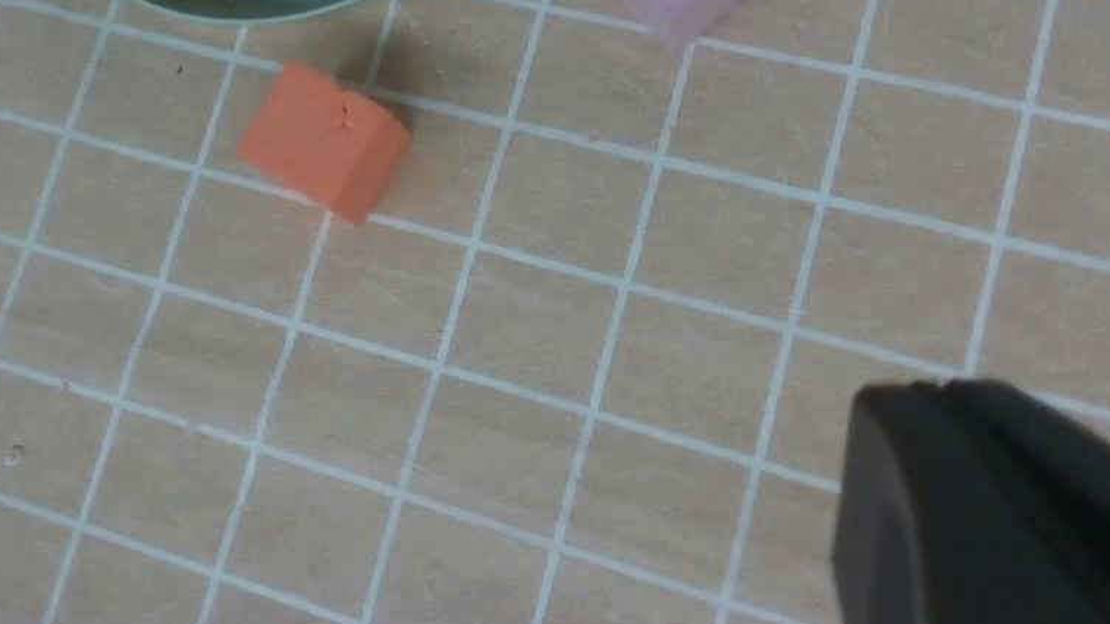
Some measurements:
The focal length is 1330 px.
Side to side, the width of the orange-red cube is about 5 centimeters.
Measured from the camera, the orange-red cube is 40 centimeters away.
